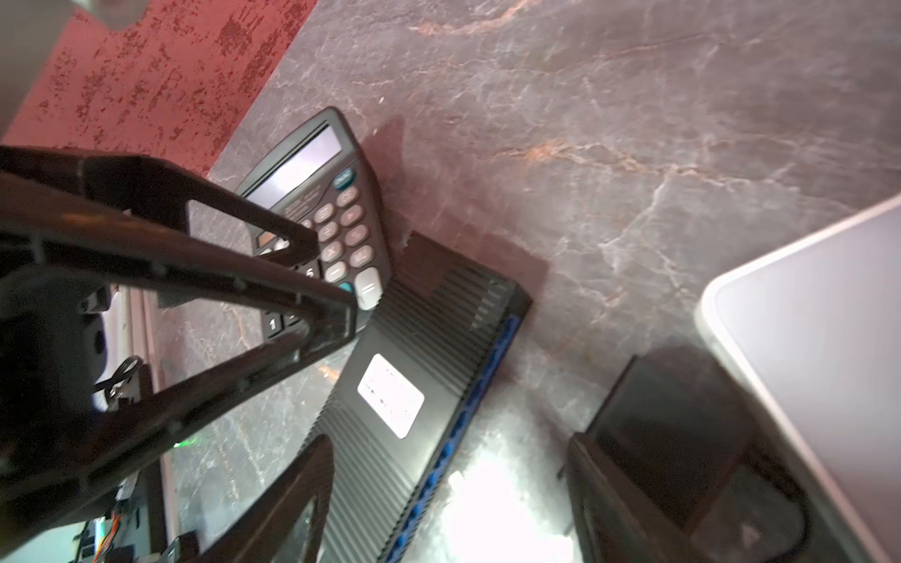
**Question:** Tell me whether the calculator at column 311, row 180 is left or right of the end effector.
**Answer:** left

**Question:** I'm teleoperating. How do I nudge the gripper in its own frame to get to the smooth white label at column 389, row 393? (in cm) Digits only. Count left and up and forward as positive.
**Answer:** [+2.5, -2.8, +4.8]

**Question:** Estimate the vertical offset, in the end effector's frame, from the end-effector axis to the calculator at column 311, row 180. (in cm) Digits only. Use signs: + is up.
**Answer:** +4.0

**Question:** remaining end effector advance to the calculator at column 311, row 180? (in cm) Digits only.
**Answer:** 17.1

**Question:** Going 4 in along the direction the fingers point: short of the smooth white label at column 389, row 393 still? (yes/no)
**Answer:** no

